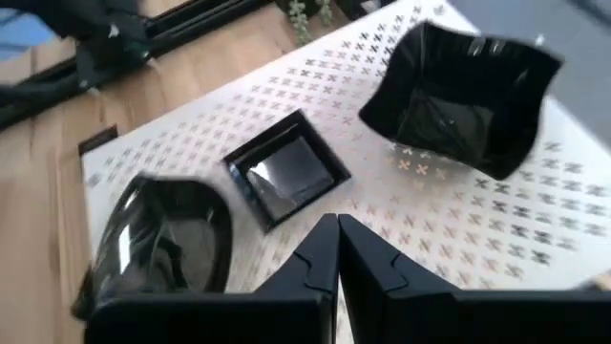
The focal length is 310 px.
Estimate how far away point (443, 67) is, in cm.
19.7
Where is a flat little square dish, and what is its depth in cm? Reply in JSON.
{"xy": [285, 179], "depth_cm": 19.6}
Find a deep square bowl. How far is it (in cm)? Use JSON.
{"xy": [459, 86], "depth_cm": 19.7}
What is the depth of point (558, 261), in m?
0.156
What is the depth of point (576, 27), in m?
0.370
